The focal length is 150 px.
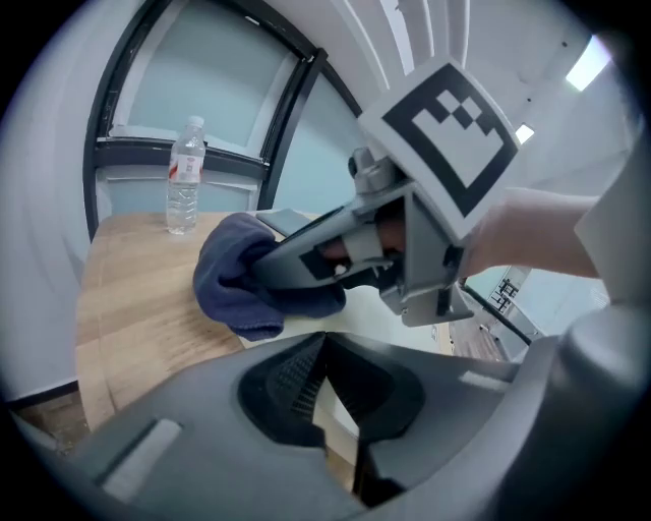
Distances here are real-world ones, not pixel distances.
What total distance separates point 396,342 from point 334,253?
11.1 centimetres

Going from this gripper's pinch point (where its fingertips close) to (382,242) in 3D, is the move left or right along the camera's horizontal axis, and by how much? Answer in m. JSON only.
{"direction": "right", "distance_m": 0.030}

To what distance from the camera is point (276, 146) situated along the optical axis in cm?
77.3

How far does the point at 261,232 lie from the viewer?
126mm

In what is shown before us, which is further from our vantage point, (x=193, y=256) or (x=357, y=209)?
(x=193, y=256)

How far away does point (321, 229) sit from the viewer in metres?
0.097

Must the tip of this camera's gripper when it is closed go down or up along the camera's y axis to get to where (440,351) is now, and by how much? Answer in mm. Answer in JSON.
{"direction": "down", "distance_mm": 120}

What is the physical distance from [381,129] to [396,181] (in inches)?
1.24

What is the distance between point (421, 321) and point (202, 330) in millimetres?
215

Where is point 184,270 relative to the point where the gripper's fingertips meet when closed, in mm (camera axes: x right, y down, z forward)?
(-218, -34, 72)

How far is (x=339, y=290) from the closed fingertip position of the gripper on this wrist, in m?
0.033

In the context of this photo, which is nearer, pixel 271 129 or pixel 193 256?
pixel 193 256

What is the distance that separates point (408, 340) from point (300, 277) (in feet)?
0.431

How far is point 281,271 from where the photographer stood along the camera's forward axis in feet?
0.373

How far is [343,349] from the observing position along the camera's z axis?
0.221 feet

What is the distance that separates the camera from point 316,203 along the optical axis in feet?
4.926

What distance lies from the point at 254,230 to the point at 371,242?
0.095 metres

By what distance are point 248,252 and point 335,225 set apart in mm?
76

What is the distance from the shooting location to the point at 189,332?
0.118 meters

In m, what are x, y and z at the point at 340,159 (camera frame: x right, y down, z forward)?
(0.151, -1.012, 1.426)

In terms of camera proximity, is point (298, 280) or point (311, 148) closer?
point (298, 280)

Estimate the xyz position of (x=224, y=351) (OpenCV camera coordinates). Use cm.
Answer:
(-9.9, 9.3, 12.1)

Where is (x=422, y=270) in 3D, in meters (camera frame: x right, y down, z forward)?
(0.055, 0.007, 0.079)

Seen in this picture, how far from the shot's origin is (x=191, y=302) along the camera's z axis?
147 mm

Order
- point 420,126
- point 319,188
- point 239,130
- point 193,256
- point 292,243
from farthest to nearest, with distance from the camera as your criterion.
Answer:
1. point 319,188
2. point 239,130
3. point 193,256
4. point 292,243
5. point 420,126

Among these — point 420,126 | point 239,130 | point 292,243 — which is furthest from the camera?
point 239,130

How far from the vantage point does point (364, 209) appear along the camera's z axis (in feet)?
0.251
